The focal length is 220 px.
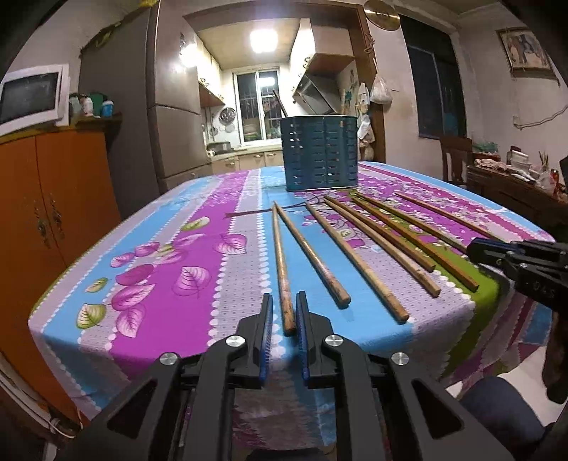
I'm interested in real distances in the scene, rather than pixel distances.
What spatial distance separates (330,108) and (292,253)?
2.491 m

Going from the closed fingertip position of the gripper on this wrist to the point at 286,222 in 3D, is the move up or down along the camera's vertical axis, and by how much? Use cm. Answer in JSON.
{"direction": "up", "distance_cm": 5.8}

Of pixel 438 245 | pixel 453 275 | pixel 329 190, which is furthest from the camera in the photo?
pixel 329 190

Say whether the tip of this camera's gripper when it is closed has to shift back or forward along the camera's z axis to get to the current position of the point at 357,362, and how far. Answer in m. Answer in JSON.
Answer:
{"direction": "back", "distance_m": 0.066}

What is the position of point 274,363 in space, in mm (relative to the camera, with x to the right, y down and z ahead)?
(-5, 63, 100)

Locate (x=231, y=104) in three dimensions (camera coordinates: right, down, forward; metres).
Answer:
(-0.873, -2.311, 3.096)

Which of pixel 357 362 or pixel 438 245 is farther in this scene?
pixel 438 245

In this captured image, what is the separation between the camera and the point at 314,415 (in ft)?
0.367

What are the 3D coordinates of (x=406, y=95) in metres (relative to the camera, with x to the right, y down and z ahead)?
(1.014, -1.199, 1.280)

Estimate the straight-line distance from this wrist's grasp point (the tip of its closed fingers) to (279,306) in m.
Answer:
0.010

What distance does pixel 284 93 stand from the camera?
3123 mm

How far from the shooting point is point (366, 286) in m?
0.144

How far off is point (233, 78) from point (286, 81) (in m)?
0.915

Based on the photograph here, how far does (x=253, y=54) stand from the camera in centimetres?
236.1

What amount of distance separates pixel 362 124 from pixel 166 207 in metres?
1.638

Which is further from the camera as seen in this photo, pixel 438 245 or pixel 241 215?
pixel 241 215

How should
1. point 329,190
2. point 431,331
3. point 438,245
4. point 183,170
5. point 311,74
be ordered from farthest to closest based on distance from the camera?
point 311,74 > point 183,170 > point 329,190 > point 438,245 > point 431,331

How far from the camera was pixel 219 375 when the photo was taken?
0.057 m

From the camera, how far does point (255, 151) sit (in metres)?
3.097

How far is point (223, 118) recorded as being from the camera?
315.7 centimetres

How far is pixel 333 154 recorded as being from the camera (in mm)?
373

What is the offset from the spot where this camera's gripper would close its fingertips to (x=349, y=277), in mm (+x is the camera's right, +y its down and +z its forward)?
(50, -8, 26)

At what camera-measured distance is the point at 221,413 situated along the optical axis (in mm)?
42

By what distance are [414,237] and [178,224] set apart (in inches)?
12.55

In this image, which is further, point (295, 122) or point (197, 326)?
point (295, 122)

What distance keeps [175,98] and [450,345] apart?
4.243 feet

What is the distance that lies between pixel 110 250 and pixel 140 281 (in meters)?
0.142
